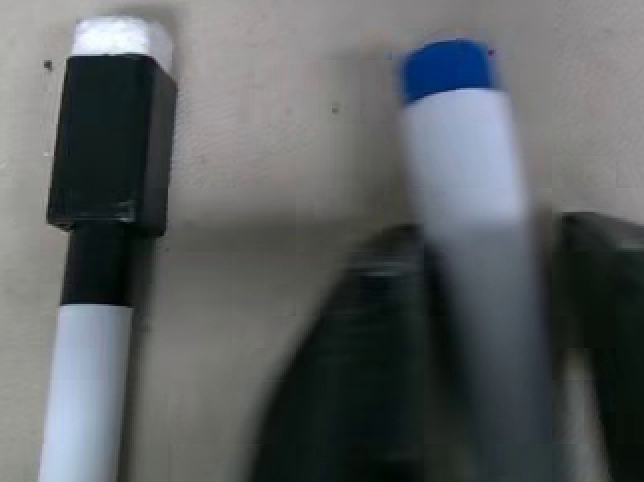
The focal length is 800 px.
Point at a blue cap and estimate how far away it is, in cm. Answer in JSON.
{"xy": [453, 65], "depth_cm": 11.0}
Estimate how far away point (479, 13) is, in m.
0.124
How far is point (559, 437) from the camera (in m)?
0.092
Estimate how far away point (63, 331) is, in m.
0.103
